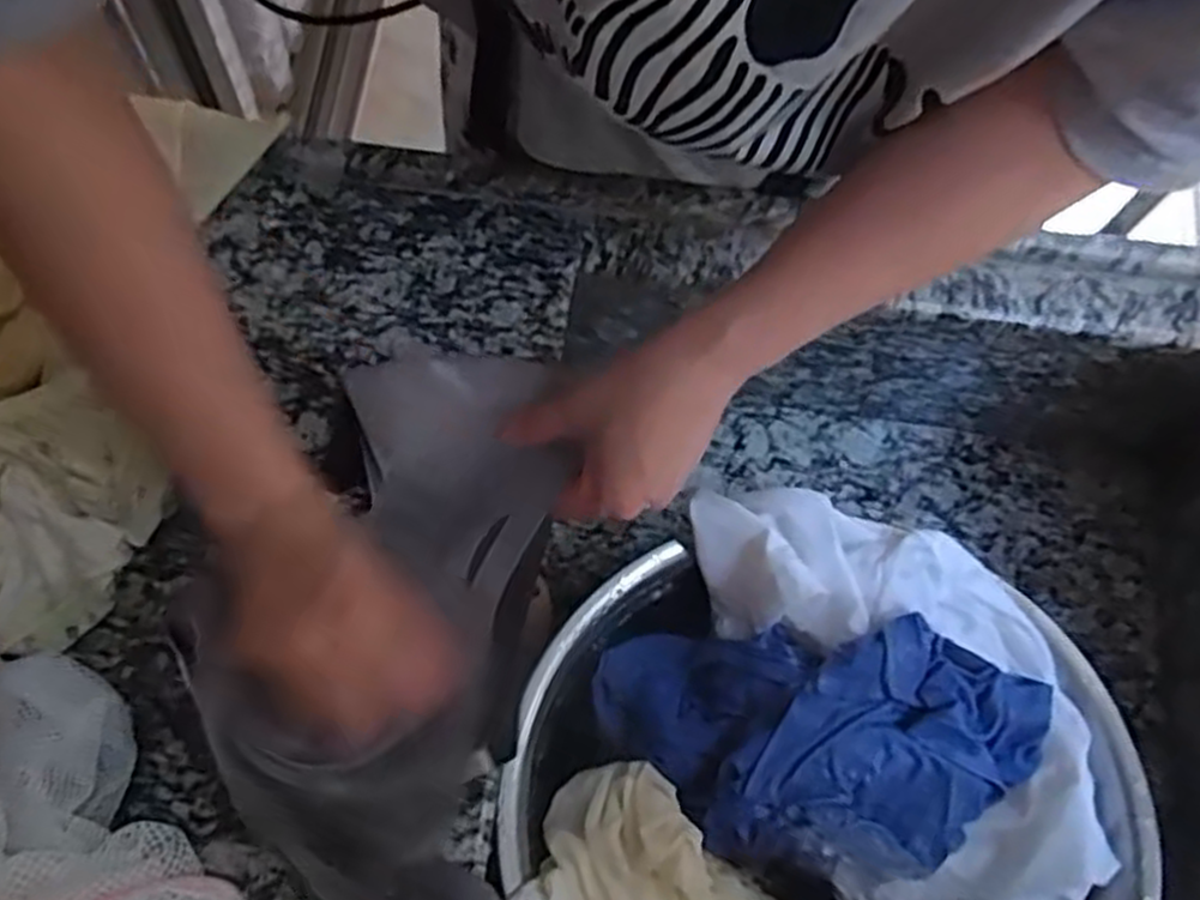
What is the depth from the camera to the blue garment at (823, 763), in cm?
53.1
